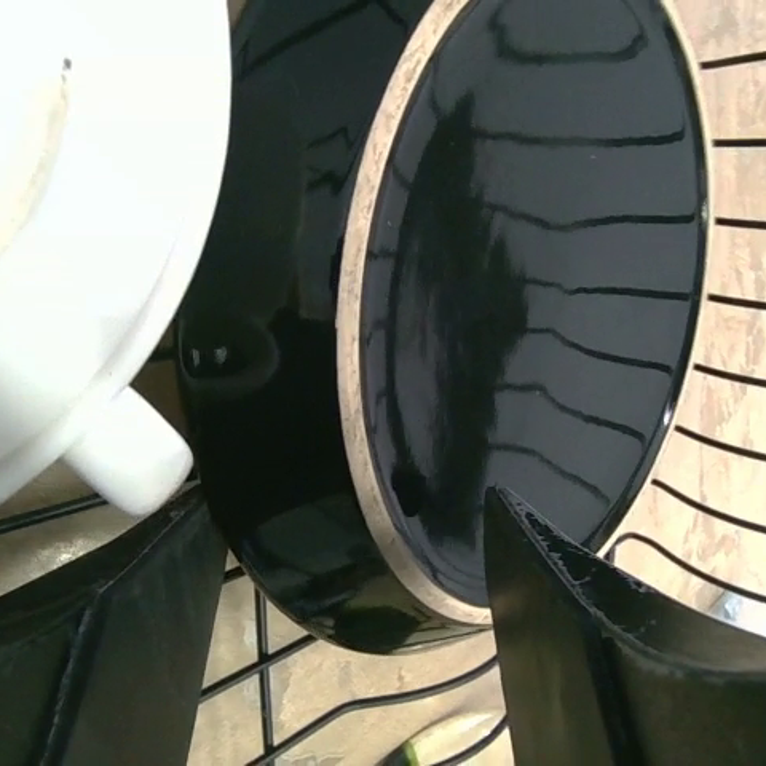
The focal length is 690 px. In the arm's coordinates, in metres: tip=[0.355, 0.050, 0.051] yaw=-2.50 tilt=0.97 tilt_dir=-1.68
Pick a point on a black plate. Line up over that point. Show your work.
Black plate: at (490, 327)
Spot straight below the gripper: (355, 499)
Error right in the picture ≈ 0.038 m
Error up in the picture ≈ 0.035 m
Picture right, in the arm's axes = (cos(yaw), sin(yaw)) = (cos(-2.50), sin(-2.50)) = (-0.801, -0.598)
Picture up, in the arm's axes = (-sin(yaw), cos(yaw)) = (0.598, -0.801)
Move = error right * picture right + error up * picture up = 0.038 * (-0.801, -0.598) + 0.035 * (0.598, -0.801) = (-0.010, -0.051) m
New position = tip + move = (0.355, 0.050) + (-0.010, -0.051) = (0.345, -0.001) m
Length of the move = sqrt((-0.010)^2 + (-0.051)^2) = 0.052 m
Already lined up (within 0.02 m)? 0.052 >= 0.02, so no
